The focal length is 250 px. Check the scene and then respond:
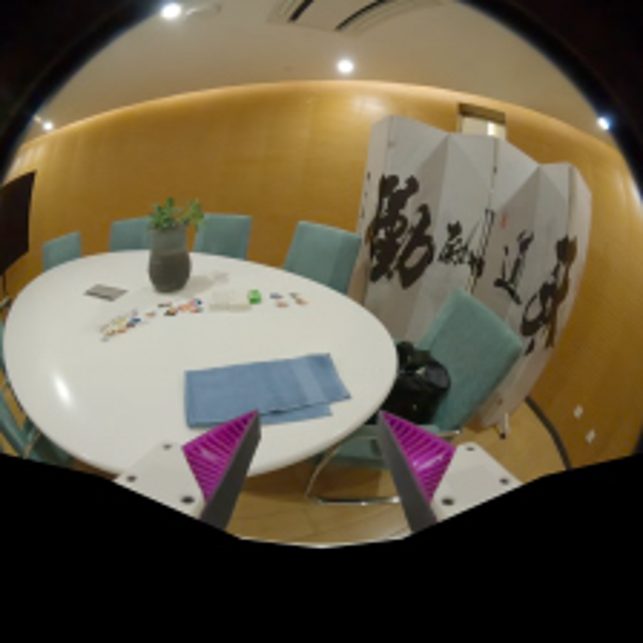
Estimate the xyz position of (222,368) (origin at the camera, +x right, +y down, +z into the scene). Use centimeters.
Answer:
(-24.7, 12.0, 58.3)

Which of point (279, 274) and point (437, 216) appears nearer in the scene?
point (279, 274)

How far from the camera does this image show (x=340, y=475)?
111.7 centimetres

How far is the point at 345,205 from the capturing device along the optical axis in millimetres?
2670

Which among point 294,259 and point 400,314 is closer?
point 294,259

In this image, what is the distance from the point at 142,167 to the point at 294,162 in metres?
2.15

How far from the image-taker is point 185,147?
2.26 m

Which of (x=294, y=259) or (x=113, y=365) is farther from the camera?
(x=294, y=259)

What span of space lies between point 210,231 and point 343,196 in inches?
62.37

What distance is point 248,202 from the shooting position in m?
2.77

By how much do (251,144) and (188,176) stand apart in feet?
2.98

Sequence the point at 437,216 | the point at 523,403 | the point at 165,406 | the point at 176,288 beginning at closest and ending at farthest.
the point at 165,406
the point at 176,288
the point at 437,216
the point at 523,403

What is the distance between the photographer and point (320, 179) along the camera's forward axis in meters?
2.57

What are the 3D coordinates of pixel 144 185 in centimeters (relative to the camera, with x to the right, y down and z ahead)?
(-238.8, -182.8, 234.1)

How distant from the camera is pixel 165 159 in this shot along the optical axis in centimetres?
225.6

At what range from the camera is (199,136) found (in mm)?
2226

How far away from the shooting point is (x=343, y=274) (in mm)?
1528

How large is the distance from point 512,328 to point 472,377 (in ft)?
3.11

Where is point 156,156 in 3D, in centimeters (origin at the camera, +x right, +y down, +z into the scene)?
(-219.9, -218.1, 218.7)

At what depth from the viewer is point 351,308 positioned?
1.03 metres

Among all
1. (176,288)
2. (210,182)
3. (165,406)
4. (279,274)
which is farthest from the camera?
(210,182)

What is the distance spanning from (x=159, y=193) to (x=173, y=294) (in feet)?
8.86

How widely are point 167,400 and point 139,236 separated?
187.8 centimetres
